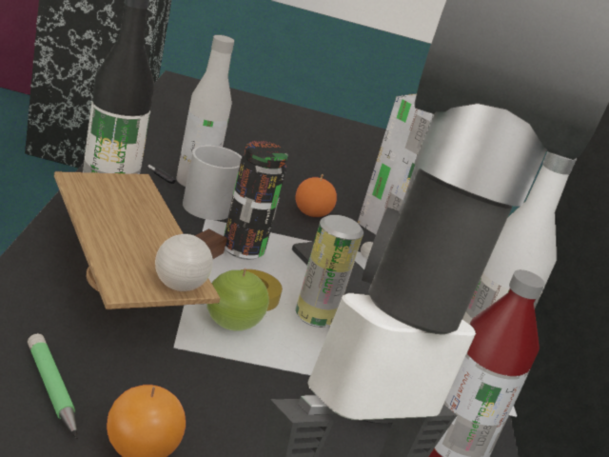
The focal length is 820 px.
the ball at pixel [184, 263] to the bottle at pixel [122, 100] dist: 30 centimeters
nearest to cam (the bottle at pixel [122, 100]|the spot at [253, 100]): The bottle at pixel [122, 100]
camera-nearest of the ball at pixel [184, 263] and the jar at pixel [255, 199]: The ball
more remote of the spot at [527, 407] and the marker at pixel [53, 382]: The spot at [527, 407]
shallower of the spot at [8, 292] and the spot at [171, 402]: The spot at [171, 402]
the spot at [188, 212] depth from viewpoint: 119 centimeters
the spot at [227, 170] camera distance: 115 centimeters
